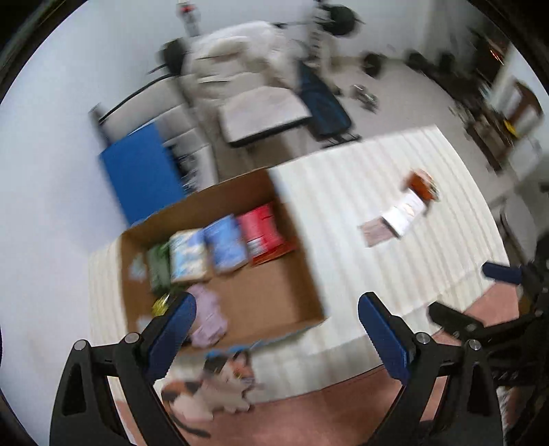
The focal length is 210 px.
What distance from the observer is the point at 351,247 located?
0.380 meters

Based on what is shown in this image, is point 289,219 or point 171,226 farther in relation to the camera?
point 171,226

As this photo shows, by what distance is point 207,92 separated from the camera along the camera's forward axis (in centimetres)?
90.0

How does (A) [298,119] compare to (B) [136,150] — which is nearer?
(B) [136,150]

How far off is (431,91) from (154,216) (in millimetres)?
2645

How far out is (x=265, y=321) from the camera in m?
0.346

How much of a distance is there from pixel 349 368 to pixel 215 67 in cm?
127.3

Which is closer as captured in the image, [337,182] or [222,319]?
[222,319]

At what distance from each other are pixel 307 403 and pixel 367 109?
71.70 inches

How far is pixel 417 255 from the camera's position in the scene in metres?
0.355

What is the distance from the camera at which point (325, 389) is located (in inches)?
11.81

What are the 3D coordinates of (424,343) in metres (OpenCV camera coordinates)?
(0.061, 0.045, 0.061)

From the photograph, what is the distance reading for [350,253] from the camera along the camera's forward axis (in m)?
0.377

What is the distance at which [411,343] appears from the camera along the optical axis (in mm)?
64

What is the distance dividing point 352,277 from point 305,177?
9.06 inches

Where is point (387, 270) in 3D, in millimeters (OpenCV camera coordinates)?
(210, 72, 356)

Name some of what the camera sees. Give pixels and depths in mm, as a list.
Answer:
- box [275,294]: 361 mm
- soft packs [223,240]: 364 mm

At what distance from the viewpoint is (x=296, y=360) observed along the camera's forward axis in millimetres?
327
